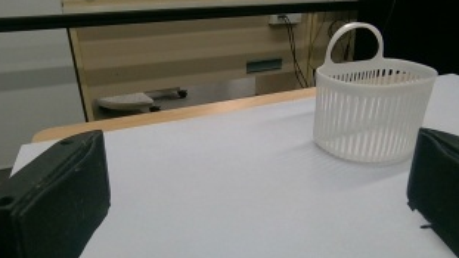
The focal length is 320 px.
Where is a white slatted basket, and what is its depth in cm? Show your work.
Position in the image: (371, 111)
Edge pixels: (316, 78), (424, 113)
Span in the image = √((424 - 316)² + (113 - 78)²) = 114 px
Actual span ≈ 12.5 cm
Depth = focal length × actual span / span in the image = 320 × 12.5 / 114 = 35.1 cm
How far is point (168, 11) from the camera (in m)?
1.10
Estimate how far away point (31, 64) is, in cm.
125.6
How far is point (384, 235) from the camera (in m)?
0.26
